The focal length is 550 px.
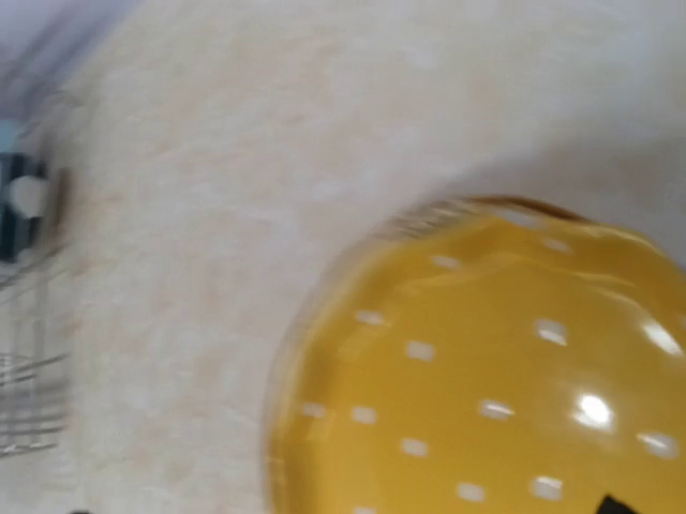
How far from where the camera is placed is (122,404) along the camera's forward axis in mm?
388

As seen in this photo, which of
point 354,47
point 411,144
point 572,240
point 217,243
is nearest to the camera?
point 572,240

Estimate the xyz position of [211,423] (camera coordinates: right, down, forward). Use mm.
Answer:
(-77, 102, 324)

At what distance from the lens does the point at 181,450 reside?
336mm

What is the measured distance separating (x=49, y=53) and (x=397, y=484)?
2.101ft

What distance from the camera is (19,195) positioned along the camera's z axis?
1.578ft

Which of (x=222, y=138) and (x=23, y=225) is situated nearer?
(x=222, y=138)

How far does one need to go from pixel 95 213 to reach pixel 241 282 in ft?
0.735

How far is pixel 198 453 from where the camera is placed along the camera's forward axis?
1.070 feet

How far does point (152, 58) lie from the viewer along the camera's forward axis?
18.51 inches

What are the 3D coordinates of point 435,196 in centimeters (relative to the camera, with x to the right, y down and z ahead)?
(4.7, -2.9, 25.9)

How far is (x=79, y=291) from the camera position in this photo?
0.465m

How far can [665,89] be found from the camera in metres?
0.199

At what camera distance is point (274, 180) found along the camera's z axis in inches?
13.05

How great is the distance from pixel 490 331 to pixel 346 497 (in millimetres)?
93

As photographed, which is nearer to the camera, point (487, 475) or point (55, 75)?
point (487, 475)

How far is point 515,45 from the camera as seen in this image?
24.7 cm

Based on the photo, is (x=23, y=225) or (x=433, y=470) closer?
(x=433, y=470)

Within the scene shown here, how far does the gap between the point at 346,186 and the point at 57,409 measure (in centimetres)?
35.2

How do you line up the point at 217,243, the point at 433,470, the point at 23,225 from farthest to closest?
the point at 23,225 → the point at 217,243 → the point at 433,470

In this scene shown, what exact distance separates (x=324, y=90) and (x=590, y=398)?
0.233 metres

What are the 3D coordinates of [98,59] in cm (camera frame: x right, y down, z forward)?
(-26.5, -21.9, 55.6)

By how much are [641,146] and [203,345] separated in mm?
272
